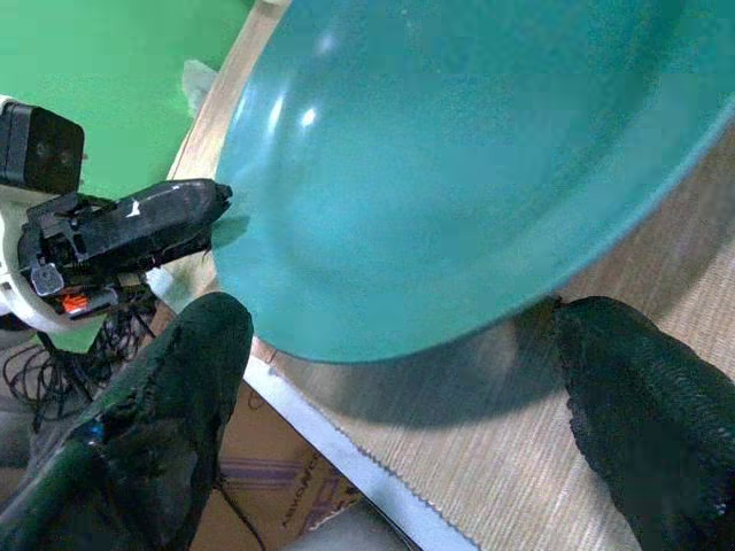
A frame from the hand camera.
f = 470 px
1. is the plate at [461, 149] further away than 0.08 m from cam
yes
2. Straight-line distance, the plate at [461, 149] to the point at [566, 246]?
0.072 m
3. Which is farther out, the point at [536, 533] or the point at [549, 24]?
the point at [549, 24]
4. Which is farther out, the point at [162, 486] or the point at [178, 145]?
the point at [178, 145]
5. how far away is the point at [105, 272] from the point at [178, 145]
0.227 m
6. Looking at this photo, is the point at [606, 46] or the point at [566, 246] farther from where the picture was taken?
the point at [606, 46]
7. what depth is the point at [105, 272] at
0.223 m
